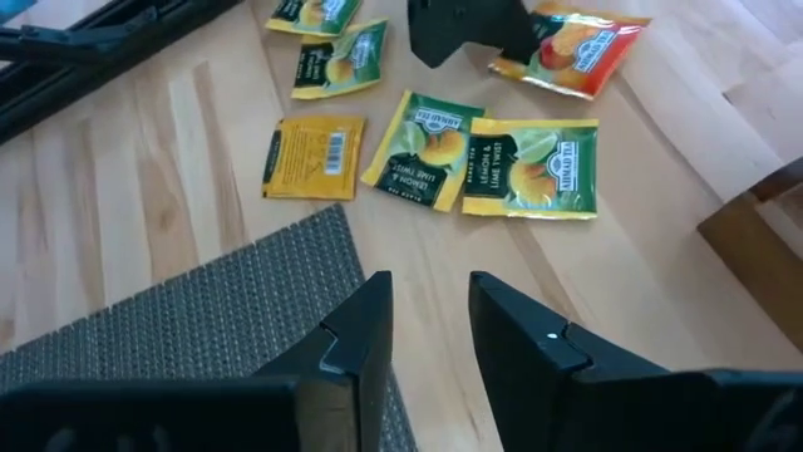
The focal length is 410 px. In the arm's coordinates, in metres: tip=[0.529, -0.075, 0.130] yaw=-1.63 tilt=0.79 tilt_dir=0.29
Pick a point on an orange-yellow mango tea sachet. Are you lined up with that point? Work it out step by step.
Orange-yellow mango tea sachet: at (586, 38)
Where the gripper would land if lowered vertically: (496, 336)
Gap right in the picture ≈ 0.074 m
Gap up in the picture ≈ 0.185 m
Picture right, in the arm's axes = (cos(yaw), sin(yaw)) = (cos(-1.63), sin(-1.63)) = (-0.059, -0.998)
Picture up, in the arm's axes = (-sin(yaw), cos(yaw)) = (0.998, -0.059)
Move = gap right × picture right + gap up × picture up = 0.074 × (-0.059, -0.998) + 0.185 × (0.998, -0.059) = (0.180, -0.085) m
New position = tip + move = (0.529, -0.075) + (0.180, -0.085) = (0.709, -0.160) m
Distance to move = √(0.180² + (-0.085)²) = 0.199 m
Lined up (within 0.02 m)? 0.199 ≥ 0.02, so no
